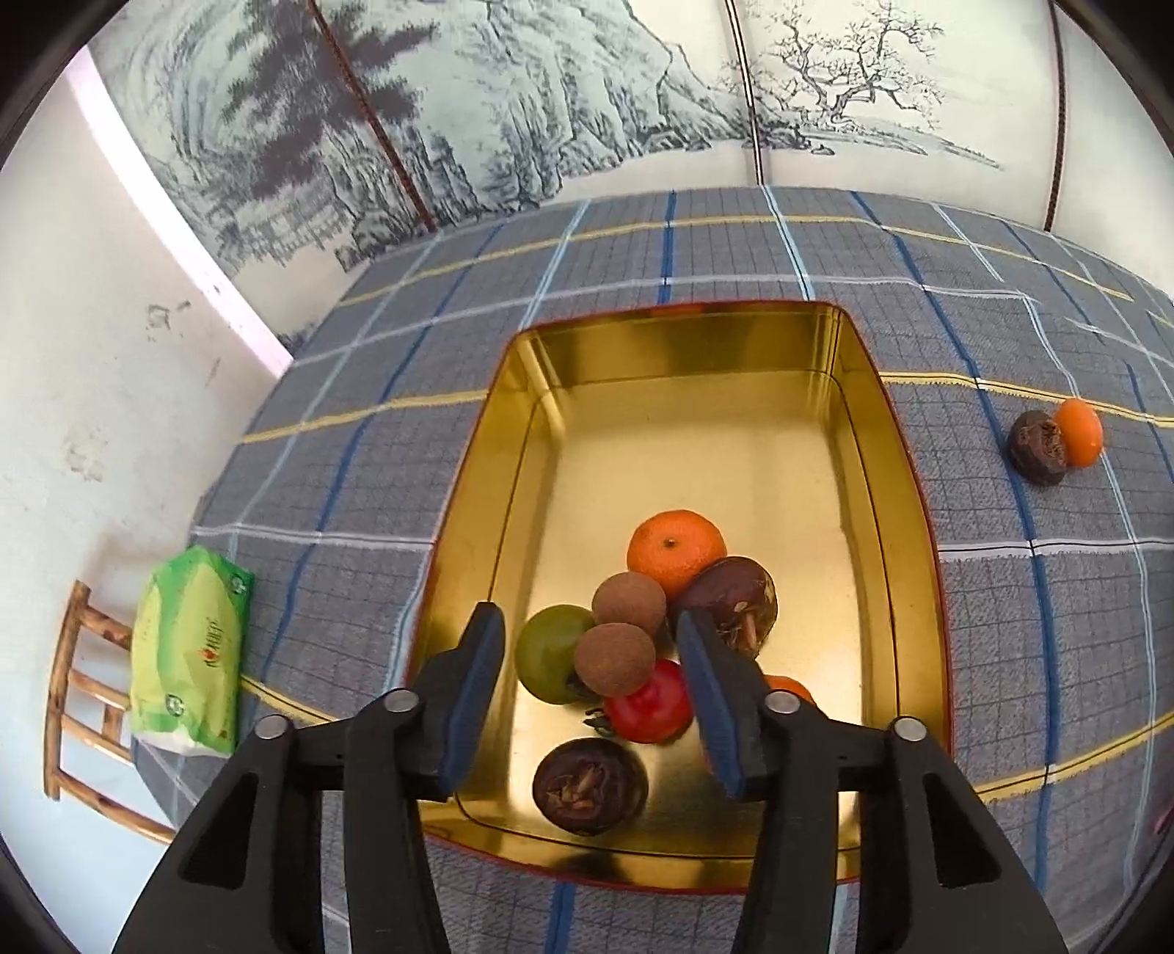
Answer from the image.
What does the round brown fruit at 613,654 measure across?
Around 1.0 inches.
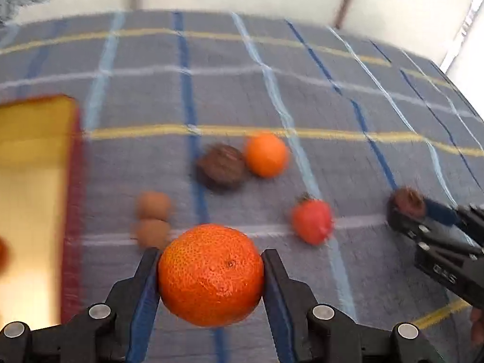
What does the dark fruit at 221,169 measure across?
Around 1.6 inches.
